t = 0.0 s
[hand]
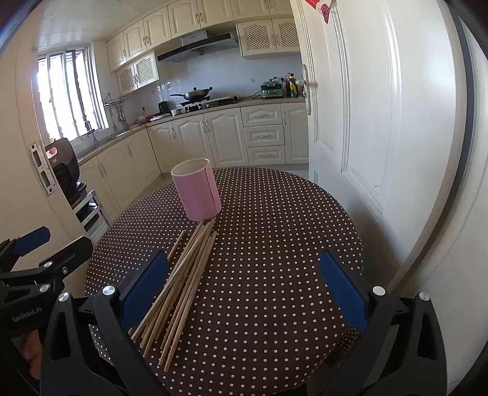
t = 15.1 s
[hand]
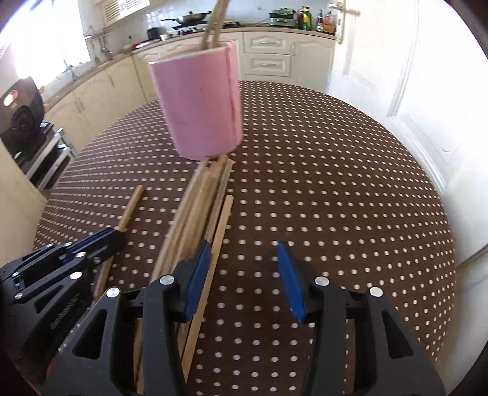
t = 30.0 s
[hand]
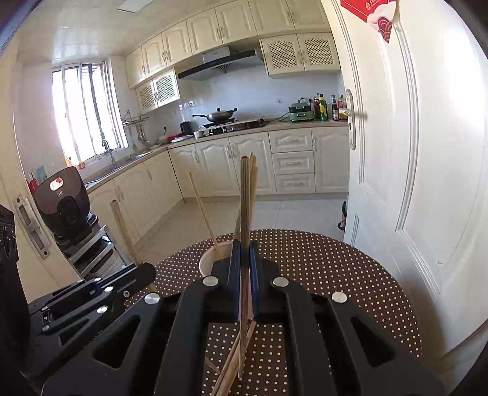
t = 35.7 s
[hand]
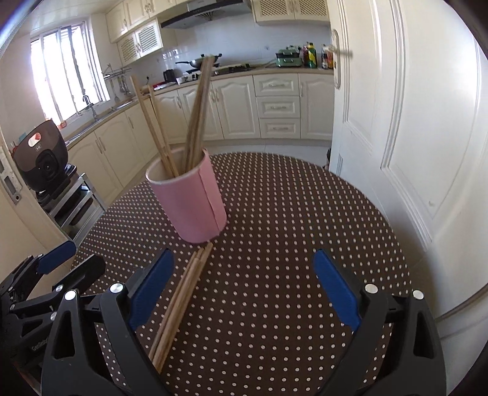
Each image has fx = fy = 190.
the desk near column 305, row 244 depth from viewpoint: 23 centimetres
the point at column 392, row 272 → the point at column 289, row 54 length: 178 centimetres
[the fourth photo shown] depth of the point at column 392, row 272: 17 centimetres
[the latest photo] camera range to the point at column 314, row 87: 133 centimetres
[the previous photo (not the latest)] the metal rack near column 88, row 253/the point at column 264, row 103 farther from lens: the point at column 264, row 103
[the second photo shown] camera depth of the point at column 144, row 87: 158 centimetres
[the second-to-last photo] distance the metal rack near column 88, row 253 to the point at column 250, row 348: 88 centimetres
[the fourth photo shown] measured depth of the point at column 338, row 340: 13 centimetres
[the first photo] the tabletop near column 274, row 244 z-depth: 30 centimetres
